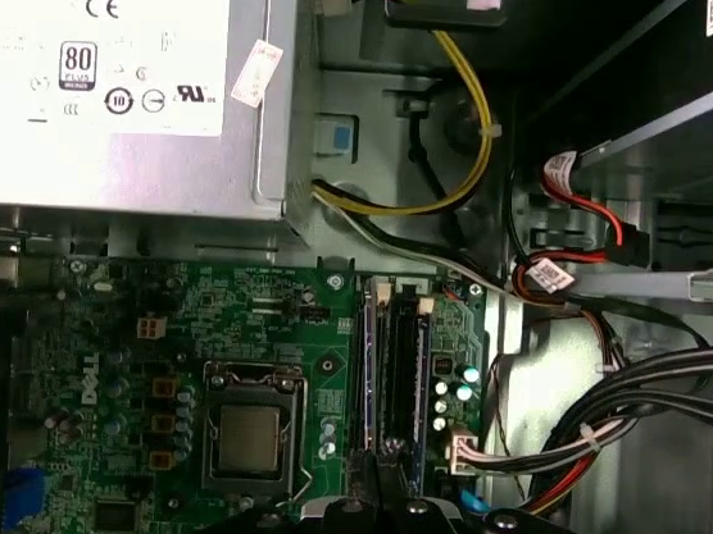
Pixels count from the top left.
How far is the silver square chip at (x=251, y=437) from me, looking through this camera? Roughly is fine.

~253 millimeters

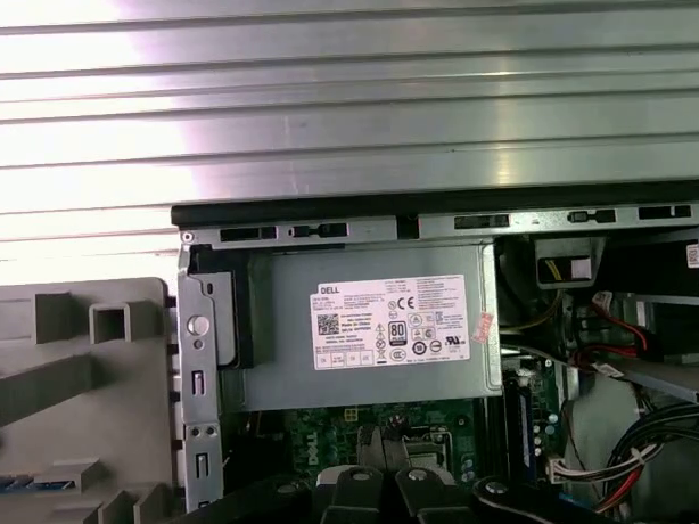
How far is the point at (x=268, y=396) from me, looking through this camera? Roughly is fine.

~221 millimeters

